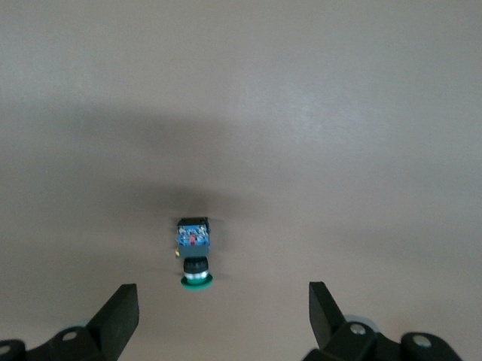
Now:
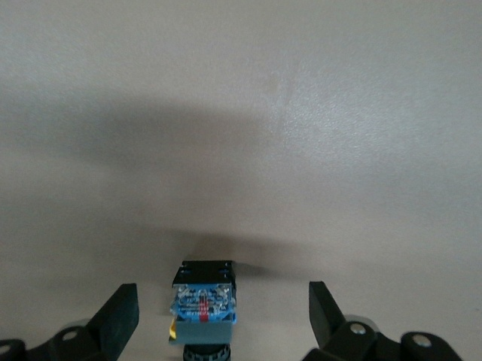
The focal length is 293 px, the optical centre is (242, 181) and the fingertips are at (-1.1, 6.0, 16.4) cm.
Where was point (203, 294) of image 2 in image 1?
[191, 231]
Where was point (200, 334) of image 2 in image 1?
[191, 252]
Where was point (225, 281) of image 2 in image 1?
[202, 222]
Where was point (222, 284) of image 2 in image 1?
[201, 225]
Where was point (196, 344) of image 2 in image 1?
[190, 257]
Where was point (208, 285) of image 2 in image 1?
[194, 226]
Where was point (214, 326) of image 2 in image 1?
[198, 247]
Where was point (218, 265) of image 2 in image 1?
[200, 218]
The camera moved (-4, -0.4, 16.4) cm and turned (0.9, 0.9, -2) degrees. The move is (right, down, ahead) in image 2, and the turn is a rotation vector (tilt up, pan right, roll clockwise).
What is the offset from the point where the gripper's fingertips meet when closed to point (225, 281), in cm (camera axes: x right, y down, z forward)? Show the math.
In image 1: (202, 222)
Lens distortion: small
Without the rotation = (202, 222) rotated by (-0.9, -0.9, 2) degrees = (196, 225)
Parallax in y = 225 − 281 = -56 px
Pixels from centre = 225 − 181 = 44 px
Depth = (focal length × move down − pixels from centre × move ahead) ÷ parallax = (293 × (-0.4) − 44 × 16.4) ÷ (-56) = (-117.2 − 721.6) ÷ (-56) = -838.8 ÷ (-56) = 15.0 cm
Right of the camera = (x − centre x) × depth ÷ focal length = (225 − 242) × 15.0 ÷ 293 = -0.9 cm
Down from the camera = (y − centre y) × depth ÷ focal length = (281 − 181) × 15.0 ÷ 293 = 5.1 cm
From the fingertips = (right, down, depth) − fingertips = (-0.9, 5.1, 15.0) − (-1.1, 6.0, 16.4) = (0.2, -0.9, -1.4) cm
Between the fingers? yes
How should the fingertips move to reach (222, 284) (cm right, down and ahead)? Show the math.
In image 1: (201, 225)
Lens distortion: small
Without the rotation = (201, 225) rotated by (-0.9, -0.9, 2) degrees = (195, 228)
Parallax in y = 228 − 284 = -56 px
Pixels from centre = 228 − 181 = 47 px
Depth = (focal length × move down − pixels from centre × move ahead) ÷ parallax = (293 × (-0.4) − 47 × 16.4) ÷ (-56) = (-117.2 − 770.8) ÷ (-56) = -888 ÷ (-56) = 15.9 cm
Right of the camera = (x − centre x) × depth ÷ focal length = (222 − 242) × 15.9 ÷ 293 = -1.1 cm
Down from the camera = (y − centre y) × depth ÷ focal length = (284 − 181) × 15.9 ÷ 293 = 5.6 cm
From the fingertips = (right, down, depth) − fingertips = (-1.1, 5.6, 15.9) − (-1.1, 6.0, 16.4) = (0.0, -0.4, -0.5) cm
Between the fingers? yes
